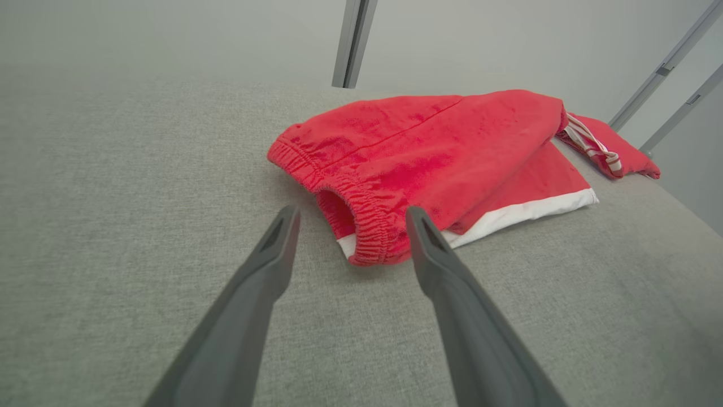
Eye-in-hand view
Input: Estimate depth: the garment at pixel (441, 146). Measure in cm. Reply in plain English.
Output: From the viewpoint of this photo, the garment at pixel (441, 146) is 21.7 centimeters away.
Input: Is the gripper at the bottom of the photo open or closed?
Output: The gripper is open.
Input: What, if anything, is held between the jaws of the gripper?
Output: The gripper is not holding anything.
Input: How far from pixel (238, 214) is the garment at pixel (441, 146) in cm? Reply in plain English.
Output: Pixel (238, 214) lies at a distance from the garment at pixel (441, 146) of about 15.7 centimeters.
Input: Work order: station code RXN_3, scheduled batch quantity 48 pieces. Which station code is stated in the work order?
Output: RXN_3
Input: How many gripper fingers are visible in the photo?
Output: Two fingers.
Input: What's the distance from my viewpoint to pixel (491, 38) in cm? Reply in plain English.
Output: The distance from the camera to pixel (491, 38) is 69.6 centimeters.
